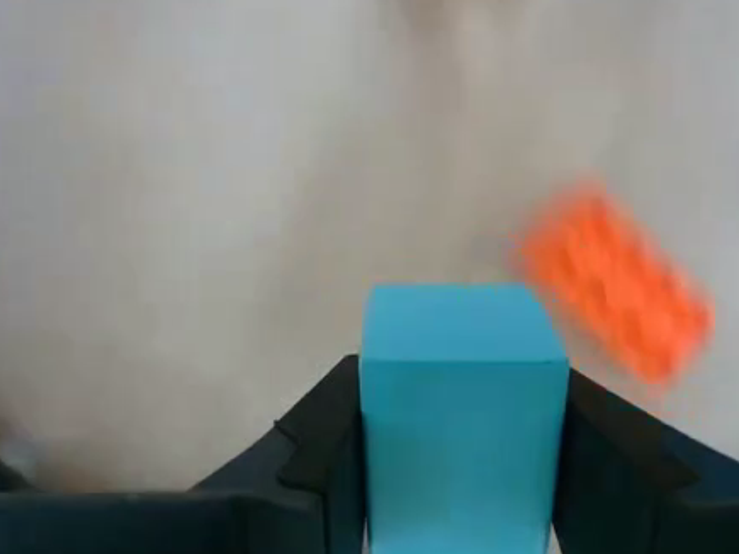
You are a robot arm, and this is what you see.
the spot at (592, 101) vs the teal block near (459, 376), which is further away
spot at (592, 101)
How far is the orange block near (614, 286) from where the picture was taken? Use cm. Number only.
17.7
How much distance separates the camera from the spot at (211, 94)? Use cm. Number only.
17.5
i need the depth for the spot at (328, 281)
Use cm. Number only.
18.6
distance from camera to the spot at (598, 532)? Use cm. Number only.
6.5
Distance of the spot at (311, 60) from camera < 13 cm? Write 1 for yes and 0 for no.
0
